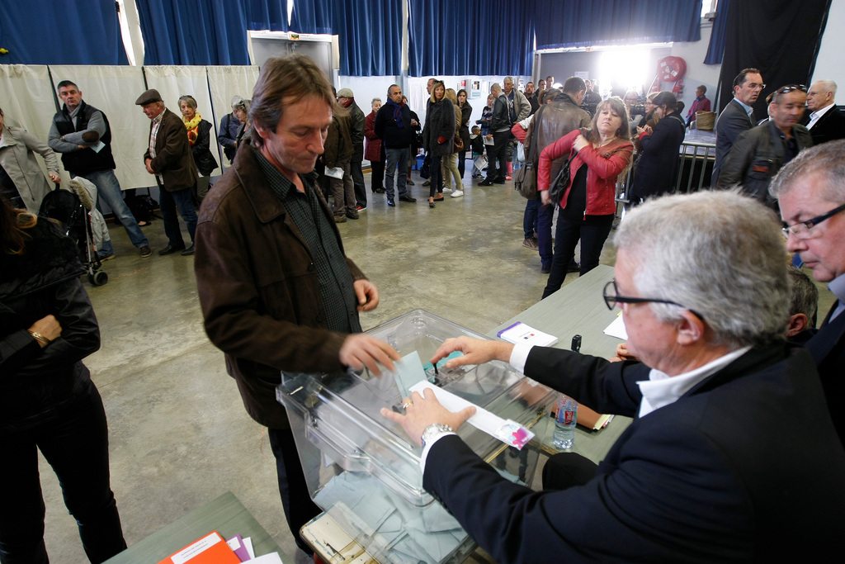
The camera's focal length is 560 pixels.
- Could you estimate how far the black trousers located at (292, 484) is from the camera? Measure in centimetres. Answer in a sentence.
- The estimated depth of the black trousers located at (292, 484) from the camera is 152 centimetres.
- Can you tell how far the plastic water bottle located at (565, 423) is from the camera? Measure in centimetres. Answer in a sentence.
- The camera is separated from the plastic water bottle located at (565, 423) by 143 centimetres.
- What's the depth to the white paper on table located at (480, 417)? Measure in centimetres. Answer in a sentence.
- From where the picture was taken, the white paper on table located at (480, 417) is about 109 centimetres away.
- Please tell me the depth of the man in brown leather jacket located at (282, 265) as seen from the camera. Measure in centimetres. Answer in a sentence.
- The man in brown leather jacket located at (282, 265) appears at a camera distance of 128 centimetres.
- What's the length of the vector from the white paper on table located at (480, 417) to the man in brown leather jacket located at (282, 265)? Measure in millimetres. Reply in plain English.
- Straight-line distance, the white paper on table located at (480, 417) to the man in brown leather jacket located at (282, 265): 561 millimetres.
